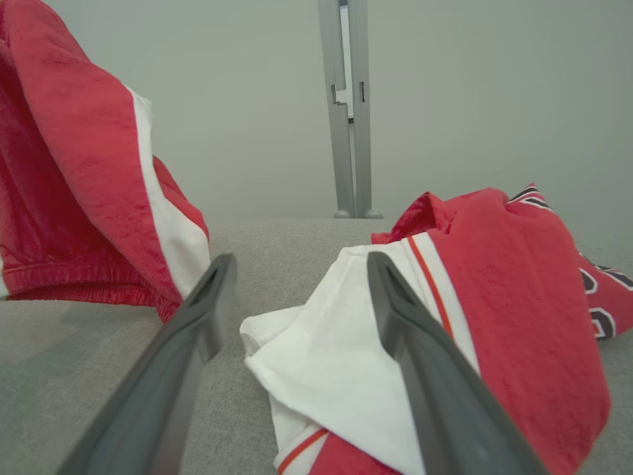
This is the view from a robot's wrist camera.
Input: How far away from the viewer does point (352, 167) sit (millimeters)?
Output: About 687mm.
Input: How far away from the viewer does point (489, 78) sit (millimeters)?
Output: About 547mm.
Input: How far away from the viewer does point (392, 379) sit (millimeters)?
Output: About 174mm.
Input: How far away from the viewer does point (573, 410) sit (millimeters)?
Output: About 145mm.
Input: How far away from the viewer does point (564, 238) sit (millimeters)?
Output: About 180mm.
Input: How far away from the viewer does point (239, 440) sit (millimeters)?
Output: About 182mm.
